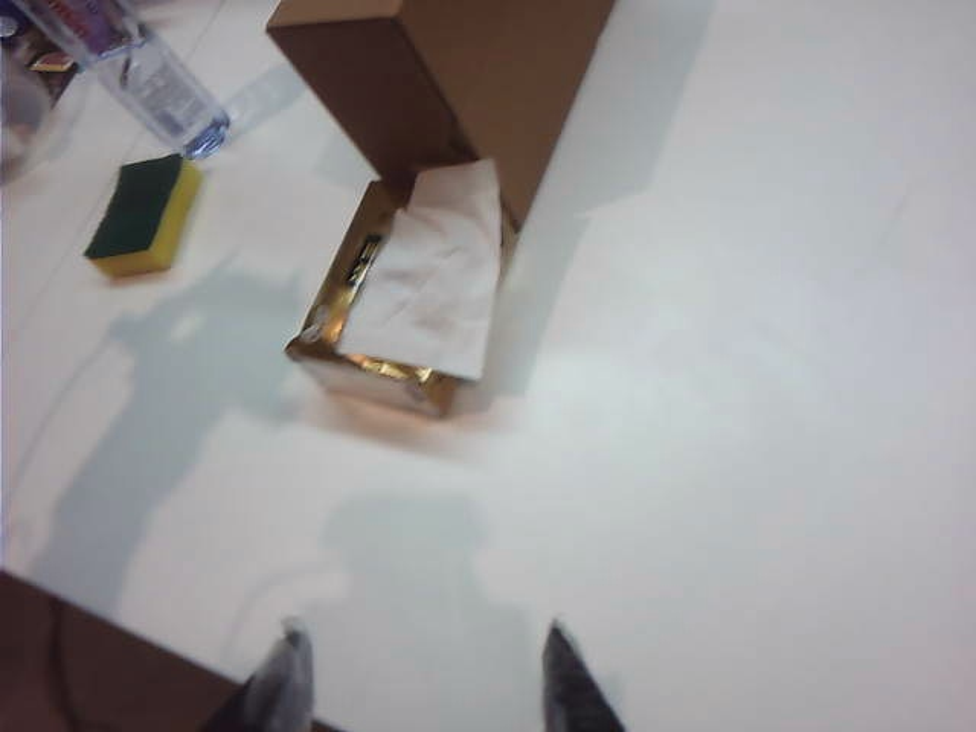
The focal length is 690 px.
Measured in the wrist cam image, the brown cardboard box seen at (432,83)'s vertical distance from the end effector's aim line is 0.015 m up.
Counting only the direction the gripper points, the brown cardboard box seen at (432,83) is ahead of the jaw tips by 0.333 m.
